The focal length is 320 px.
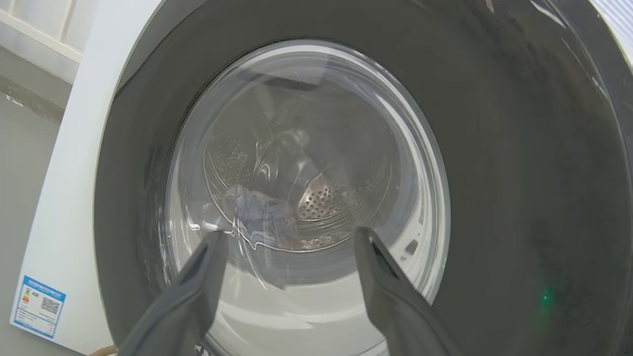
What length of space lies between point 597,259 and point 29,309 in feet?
2.095

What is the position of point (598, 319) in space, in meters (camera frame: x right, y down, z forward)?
(0.126, 0.063, 0.141)

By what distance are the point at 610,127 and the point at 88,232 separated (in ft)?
1.623

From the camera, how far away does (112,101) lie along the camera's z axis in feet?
1.077

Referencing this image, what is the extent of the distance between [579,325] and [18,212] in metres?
0.885

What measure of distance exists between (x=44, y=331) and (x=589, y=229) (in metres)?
0.652

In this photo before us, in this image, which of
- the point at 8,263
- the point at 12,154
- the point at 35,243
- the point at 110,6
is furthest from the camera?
the point at 12,154

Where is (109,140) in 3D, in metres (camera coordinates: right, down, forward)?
(-0.219, -0.039, 0.318)

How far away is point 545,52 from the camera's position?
0.500 ft

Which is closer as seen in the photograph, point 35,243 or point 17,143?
point 35,243

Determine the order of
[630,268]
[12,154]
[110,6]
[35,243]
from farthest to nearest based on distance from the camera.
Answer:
[12,154], [35,243], [110,6], [630,268]

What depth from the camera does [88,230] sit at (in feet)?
1.252

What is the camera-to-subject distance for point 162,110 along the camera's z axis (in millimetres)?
308

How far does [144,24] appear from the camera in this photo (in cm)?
30.4

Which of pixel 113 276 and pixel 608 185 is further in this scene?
pixel 113 276

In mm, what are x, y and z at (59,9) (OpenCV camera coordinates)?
(-764, -504, 869)

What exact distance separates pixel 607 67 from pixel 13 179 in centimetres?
99.3

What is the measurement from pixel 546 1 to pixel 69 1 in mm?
1186

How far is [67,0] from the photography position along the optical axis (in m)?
0.863

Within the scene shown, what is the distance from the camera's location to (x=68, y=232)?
382 millimetres

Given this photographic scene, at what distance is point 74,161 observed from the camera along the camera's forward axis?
35.0 cm

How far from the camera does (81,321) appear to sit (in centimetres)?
43.4

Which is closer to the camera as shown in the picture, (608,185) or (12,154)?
(608,185)
